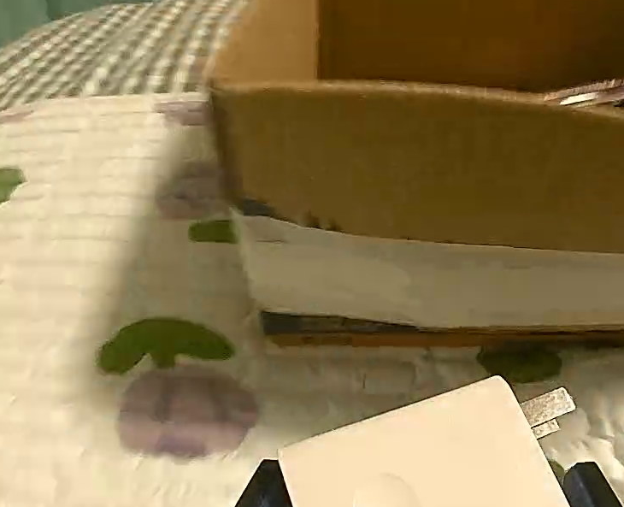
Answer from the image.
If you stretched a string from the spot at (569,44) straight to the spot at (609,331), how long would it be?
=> About 18.4 cm.
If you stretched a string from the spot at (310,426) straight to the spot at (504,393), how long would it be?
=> About 9.2 cm.
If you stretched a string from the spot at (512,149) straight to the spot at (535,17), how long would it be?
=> About 19.8 cm.
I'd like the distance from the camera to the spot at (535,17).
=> 26.0 cm from the camera.
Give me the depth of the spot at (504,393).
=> About 10.1 cm from the camera.
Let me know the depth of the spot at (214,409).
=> It's 18.0 cm away.
